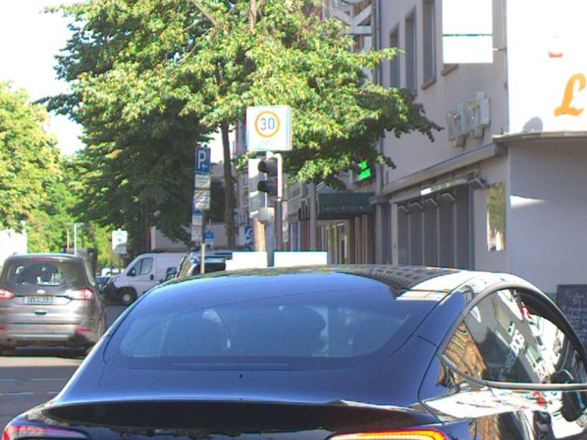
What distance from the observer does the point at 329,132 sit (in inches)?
1560

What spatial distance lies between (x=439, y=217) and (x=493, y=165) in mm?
9083

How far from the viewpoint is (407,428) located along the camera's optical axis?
7.90 m

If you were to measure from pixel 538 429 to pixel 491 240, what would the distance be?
35048 mm

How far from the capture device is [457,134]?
46.8 metres

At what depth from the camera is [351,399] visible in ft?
26.0

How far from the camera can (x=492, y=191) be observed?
141 ft

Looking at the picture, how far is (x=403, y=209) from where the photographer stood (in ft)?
187

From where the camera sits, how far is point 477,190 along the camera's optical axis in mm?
43424

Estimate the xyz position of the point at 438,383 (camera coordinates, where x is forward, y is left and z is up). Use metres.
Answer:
(8.29, -0.46, -0.52)

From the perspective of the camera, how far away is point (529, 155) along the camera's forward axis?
123 ft

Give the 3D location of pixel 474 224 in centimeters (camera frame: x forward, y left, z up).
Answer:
(4556, -316, -9)

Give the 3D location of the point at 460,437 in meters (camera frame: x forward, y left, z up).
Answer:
(7.82, -0.50, -0.65)

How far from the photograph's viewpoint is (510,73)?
130 feet
